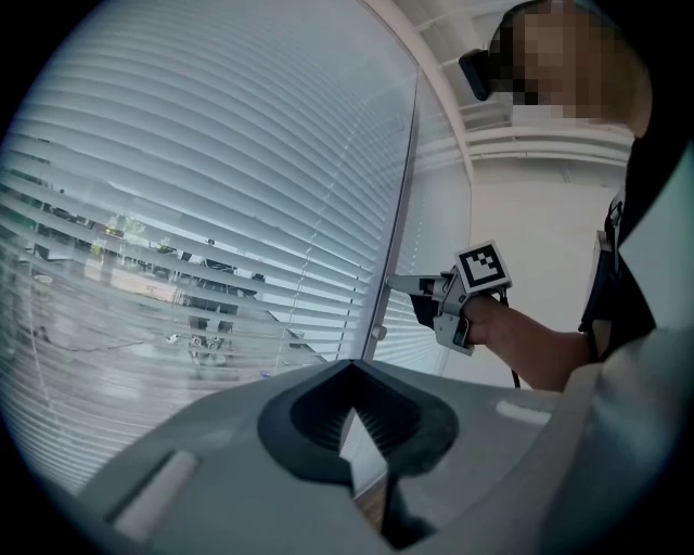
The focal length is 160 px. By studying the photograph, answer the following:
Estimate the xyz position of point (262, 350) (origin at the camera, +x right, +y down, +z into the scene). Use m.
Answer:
(-0.119, 0.101, 0.199)

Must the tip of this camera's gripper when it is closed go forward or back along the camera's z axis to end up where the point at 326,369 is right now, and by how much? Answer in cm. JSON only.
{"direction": "back", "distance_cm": 2.1}

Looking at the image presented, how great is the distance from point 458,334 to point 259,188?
34.0 centimetres

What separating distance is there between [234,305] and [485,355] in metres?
1.527

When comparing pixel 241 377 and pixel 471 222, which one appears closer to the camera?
pixel 241 377

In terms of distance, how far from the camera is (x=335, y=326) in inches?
11.24

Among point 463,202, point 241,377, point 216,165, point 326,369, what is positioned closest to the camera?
point 326,369

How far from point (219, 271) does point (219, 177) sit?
0.360 feet

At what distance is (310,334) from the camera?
0.823ft

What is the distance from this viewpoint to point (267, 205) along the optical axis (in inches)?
7.35

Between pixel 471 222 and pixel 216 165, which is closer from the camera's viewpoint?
pixel 216 165

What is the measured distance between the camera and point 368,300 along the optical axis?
327 millimetres

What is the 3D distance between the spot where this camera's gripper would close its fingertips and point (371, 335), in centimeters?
22.4

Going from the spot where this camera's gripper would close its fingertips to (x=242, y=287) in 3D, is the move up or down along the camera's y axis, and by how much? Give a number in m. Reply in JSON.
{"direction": "up", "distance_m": 0.040}

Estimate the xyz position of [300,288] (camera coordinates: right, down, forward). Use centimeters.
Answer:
(-7.1, 1.7, 23.4)

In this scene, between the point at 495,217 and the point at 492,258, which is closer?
the point at 492,258

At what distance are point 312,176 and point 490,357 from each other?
154.4cm

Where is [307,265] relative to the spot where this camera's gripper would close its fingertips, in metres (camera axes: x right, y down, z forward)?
(-0.070, -0.071, 0.128)

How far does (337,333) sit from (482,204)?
1798mm

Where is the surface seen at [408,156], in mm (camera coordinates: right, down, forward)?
(160, -330, 374)

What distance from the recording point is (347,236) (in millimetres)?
284

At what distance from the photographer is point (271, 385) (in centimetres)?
6.5

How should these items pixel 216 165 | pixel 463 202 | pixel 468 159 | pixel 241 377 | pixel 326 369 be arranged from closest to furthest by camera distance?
pixel 326 369, pixel 216 165, pixel 241 377, pixel 463 202, pixel 468 159

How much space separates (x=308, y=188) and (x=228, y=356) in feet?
0.841

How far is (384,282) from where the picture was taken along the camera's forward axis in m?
0.332

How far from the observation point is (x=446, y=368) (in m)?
1.075

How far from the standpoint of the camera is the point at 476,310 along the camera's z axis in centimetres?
19.9
